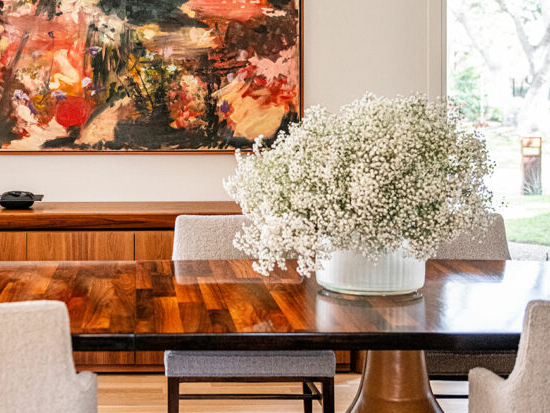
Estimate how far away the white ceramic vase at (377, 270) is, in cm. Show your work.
Endpoints: (315, 272), (425, 272)
True size: about 30.7 cm
Apparent size = 425 - 315 = 110 px
Focal length: about 980 px
Distance = focal length * true size / apparent size = 980 * 30.7 / 110 = 273.5 cm
